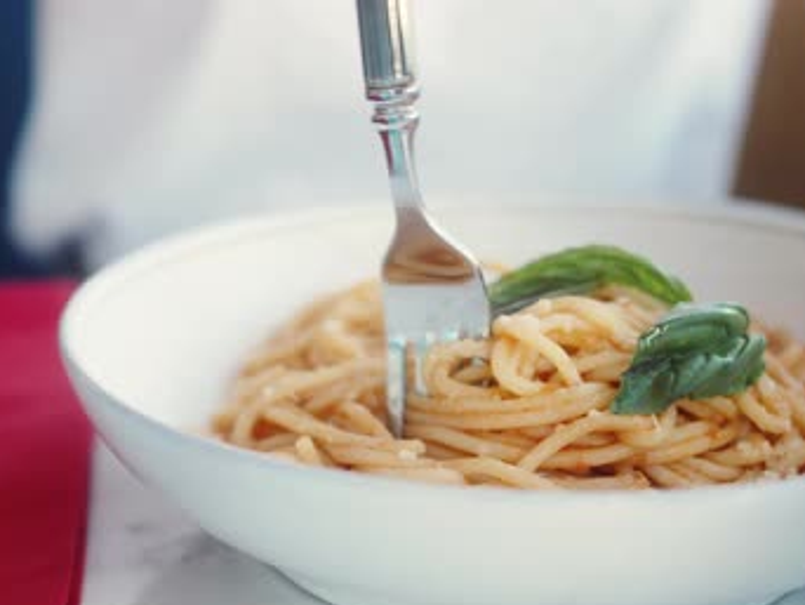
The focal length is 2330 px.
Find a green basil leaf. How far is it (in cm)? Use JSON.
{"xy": [582, 278], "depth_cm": 56.9}
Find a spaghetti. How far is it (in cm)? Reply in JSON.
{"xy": [540, 406], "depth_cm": 53.8}
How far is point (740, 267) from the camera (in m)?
0.625
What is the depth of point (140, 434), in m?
0.482
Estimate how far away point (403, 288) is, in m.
0.542
